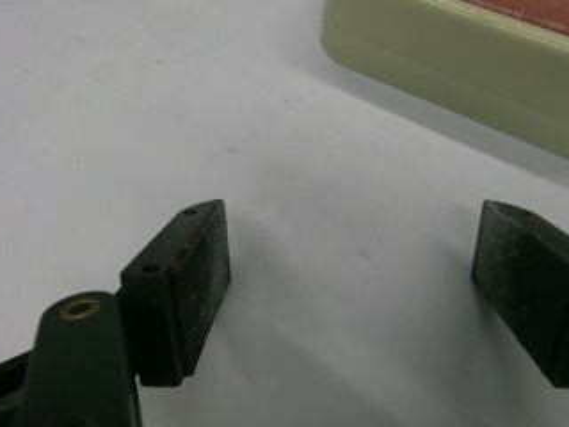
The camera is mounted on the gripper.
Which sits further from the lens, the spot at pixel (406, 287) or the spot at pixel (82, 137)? the spot at pixel (82, 137)
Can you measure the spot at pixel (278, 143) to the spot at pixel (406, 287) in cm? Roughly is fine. 6 cm
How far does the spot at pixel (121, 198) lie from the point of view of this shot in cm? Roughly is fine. 12 cm
